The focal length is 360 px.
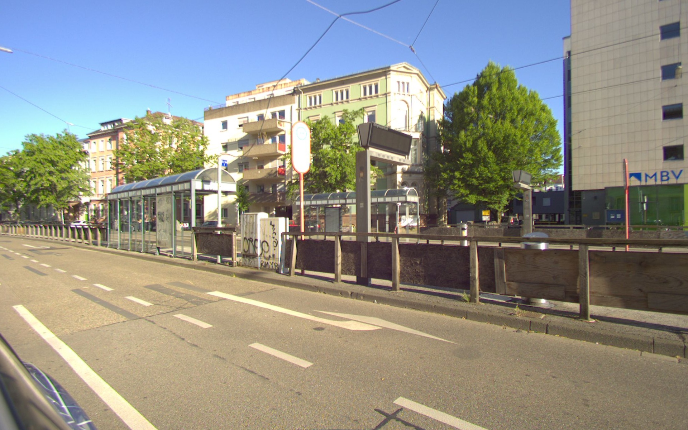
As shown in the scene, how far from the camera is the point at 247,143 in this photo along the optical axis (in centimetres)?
4444

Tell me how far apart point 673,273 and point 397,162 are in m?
5.11

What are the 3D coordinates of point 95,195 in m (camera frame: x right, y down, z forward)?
(-41.06, -3.06, 60.33)

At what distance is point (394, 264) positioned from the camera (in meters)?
6.41

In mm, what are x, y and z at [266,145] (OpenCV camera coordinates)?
(-8220, -7599, 40935)

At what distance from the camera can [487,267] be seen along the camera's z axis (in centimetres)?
546

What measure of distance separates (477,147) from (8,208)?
93.4m

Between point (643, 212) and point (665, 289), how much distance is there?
29979 millimetres

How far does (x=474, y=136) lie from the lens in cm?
2952

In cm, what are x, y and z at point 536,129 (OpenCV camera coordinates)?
(1681, -692, 3033)

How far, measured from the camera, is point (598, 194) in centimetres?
3271

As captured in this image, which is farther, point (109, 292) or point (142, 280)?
point (142, 280)

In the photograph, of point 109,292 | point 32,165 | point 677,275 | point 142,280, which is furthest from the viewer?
point 32,165

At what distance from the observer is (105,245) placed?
1921cm

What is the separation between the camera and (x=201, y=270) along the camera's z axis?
32.7 feet

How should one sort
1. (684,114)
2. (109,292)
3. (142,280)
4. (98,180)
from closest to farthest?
(109,292) < (142,280) < (684,114) < (98,180)

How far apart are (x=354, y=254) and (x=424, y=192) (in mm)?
33540

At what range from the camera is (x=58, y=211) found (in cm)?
5631

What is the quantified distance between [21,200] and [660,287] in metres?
81.8

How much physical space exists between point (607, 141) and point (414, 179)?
680 inches

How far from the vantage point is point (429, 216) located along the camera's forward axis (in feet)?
131

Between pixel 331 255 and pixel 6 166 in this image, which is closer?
pixel 331 255
